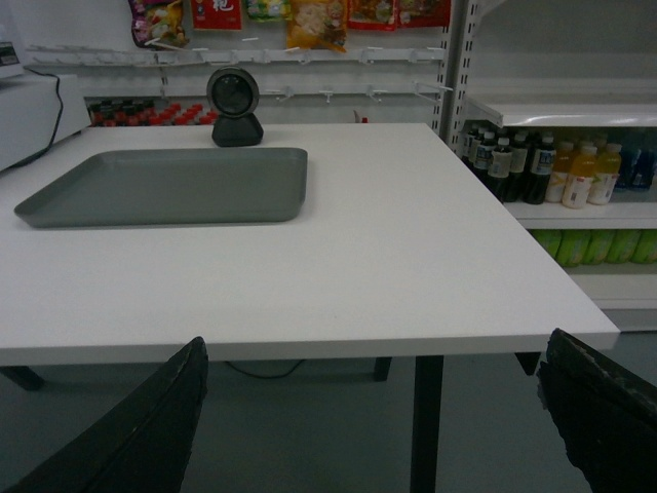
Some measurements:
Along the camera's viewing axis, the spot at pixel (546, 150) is 123.0 cm out.
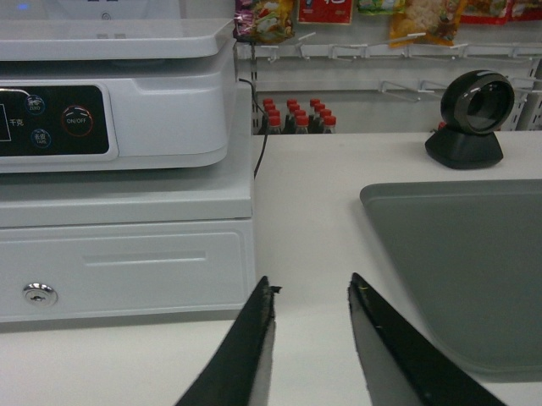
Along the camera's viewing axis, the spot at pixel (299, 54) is 102.7 cm out.
